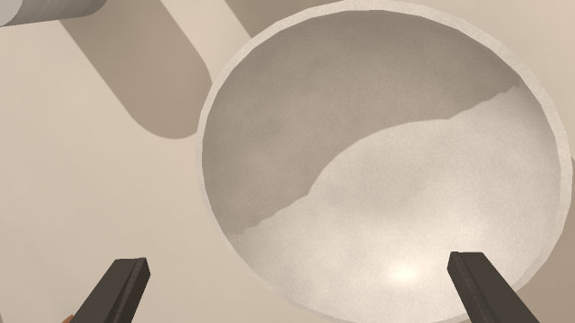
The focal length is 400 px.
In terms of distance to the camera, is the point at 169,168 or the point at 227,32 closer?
the point at 227,32

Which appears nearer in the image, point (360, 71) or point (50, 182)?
point (360, 71)

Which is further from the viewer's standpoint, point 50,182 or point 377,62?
point 50,182

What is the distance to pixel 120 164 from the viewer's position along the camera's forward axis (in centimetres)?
22.7

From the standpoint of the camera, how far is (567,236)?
0.167m

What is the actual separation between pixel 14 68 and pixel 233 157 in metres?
0.145

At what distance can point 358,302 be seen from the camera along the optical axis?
0.179m

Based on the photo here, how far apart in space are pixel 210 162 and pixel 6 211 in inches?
7.93

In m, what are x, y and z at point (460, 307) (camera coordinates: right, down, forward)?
(0.068, 0.057, 0.156)

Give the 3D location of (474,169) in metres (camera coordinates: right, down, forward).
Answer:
(0.075, 0.003, 0.159)

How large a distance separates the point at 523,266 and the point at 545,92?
6.3cm

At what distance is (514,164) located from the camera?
144 mm

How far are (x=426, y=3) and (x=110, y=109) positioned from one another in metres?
0.164

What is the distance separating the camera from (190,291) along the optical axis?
0.834ft

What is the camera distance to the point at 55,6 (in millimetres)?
162

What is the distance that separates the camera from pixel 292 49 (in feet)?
0.486

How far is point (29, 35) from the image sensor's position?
20.9cm
